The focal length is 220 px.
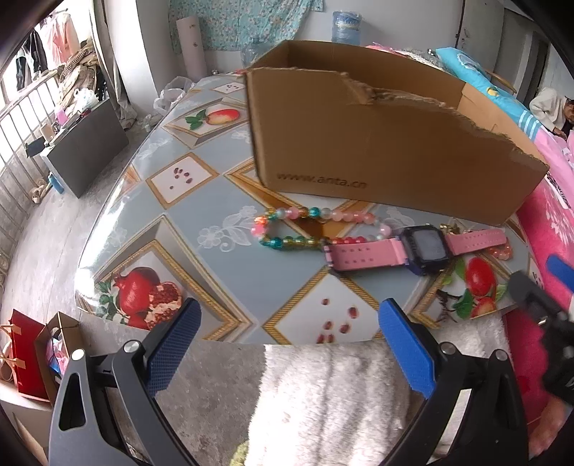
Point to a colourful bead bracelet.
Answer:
(305, 229)

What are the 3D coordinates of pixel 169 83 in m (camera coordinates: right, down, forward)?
(-0.932, -1.257, 1.222)

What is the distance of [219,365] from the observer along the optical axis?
551 mm

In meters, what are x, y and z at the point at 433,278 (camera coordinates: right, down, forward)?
(0.123, 0.031, 0.154)

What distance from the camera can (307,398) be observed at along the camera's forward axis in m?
0.140

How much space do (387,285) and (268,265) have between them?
9.2cm

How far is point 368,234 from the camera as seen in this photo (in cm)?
17.7

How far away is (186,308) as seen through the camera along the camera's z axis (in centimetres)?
9.6

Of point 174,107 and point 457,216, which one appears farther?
point 174,107

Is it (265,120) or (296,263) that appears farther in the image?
(296,263)

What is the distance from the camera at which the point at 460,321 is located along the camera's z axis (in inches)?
5.26

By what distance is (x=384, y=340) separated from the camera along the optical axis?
0.457 ft

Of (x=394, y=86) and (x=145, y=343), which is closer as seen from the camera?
(x=145, y=343)

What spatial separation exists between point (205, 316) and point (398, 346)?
125 mm

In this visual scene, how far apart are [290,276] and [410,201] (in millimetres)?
135

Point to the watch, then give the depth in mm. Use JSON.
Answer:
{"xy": [425, 247], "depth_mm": 152}

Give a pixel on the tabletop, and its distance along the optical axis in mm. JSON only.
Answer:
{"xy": [201, 215], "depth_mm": 190}

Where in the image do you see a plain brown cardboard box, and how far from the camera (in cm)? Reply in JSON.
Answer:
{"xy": [359, 143], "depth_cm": 15.0}

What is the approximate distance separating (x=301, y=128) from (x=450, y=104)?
340 mm

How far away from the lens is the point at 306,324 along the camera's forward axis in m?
0.141

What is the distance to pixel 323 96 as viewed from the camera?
0.120m
